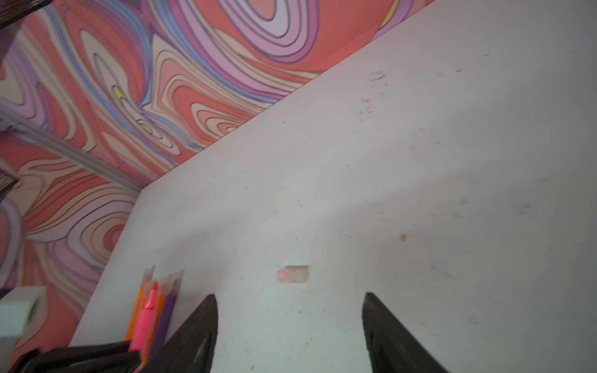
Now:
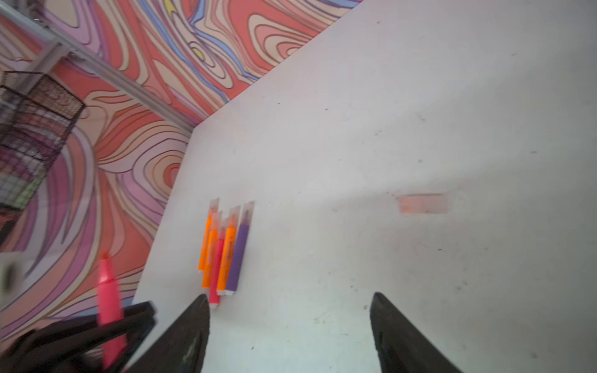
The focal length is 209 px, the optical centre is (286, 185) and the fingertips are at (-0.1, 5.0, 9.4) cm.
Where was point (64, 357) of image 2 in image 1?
out of view
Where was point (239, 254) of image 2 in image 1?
[164, 326]
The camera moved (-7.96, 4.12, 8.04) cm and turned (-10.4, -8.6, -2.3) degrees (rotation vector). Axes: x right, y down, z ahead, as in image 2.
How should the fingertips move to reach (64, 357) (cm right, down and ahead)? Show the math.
Same point in image 1: out of view, so can't triangulate
Depth ≈ 15.6 cm
Right of the camera ≈ -16.6 cm
Down from the camera ≈ 12.1 cm
Offset = (right, down, depth) - fingertips = (-16.6, 12.1, 15.6) - (-0.1, 5.0, 9.4) = (-16.5, 7.1, 6.2) cm
If I closed now, would that point be between the fingertips? no
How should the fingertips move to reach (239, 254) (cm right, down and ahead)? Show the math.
Same point in image 1: (164, 326)
Lens distortion: small
Corrected for the turn = (164, 326) rotated by (10.4, 8.6, 2.3) degrees = (208, 266)
Disparity in x = 208 - 239 = -31 px
Pixels from centre = 208 - 286 = -78 px
Depth = (focal length × move right - pixels from centre × move ahead) / disparity = (209 × (-7.96) - (-78) × 8.04) / (-31) = (-1663.64 - (-627.12)) / (-31) = -1036.52 / (-31) = 33.4 cm
Right of the camera ≈ -7.5 cm
Down from the camera ≈ 10.4 cm
Offset = (right, down, depth) - fingertips = (-7.5, 10.4, 33.4) - (-0.1, 5.0, 9.4) = (-7.4, 5.4, 24.0) cm
If I closed now, would that point be between the fingertips? no
